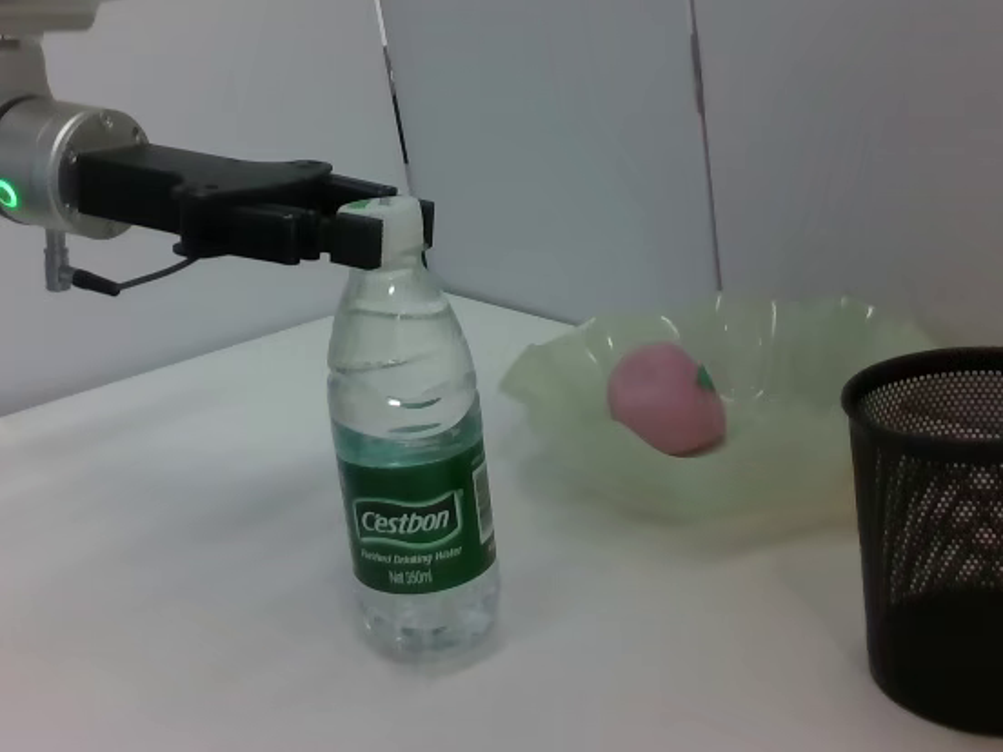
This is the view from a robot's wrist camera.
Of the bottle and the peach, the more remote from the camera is the peach.
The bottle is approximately 58 mm in width.
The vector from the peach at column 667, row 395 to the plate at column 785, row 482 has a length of 77 mm.
